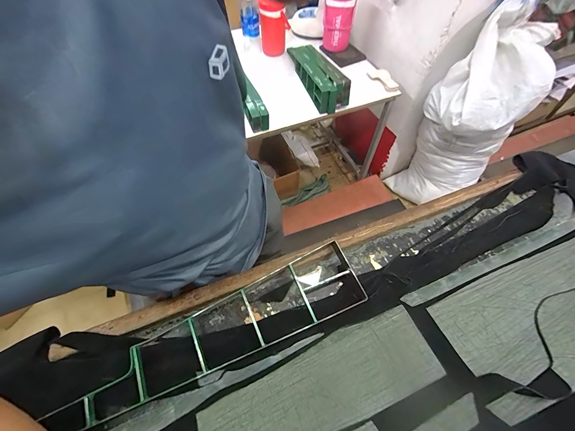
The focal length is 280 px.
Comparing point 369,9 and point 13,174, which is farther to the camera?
point 369,9

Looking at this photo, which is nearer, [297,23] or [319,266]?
[319,266]

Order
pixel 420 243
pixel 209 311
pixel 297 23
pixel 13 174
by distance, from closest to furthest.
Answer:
pixel 13 174, pixel 209 311, pixel 420 243, pixel 297 23

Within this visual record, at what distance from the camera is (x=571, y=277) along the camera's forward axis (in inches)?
18.79

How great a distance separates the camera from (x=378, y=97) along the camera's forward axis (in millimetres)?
1282

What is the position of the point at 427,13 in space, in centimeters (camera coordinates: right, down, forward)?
(58.7, -84.5, 115.6)

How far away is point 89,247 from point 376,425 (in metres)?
0.401

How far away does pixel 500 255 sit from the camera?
1.654ft

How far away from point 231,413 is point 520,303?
482mm

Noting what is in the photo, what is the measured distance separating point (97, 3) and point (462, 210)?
645 millimetres

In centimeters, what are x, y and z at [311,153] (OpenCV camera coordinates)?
(15.1, -39.7, 176.0)

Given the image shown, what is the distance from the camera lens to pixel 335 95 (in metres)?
1.117

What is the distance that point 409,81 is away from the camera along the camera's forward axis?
4.394 ft

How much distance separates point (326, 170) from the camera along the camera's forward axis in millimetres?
1982

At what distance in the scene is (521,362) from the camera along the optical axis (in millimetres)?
410

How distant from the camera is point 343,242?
0.509m

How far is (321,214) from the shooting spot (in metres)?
1.689

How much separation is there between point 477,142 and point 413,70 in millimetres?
448

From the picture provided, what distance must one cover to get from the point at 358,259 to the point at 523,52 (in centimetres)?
110.0

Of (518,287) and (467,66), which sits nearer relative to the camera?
(518,287)

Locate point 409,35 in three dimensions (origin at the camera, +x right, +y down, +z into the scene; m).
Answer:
(0.554, -0.818, 1.259)

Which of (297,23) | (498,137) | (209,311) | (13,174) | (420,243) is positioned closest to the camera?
(13,174)

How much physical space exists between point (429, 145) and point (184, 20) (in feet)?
5.180
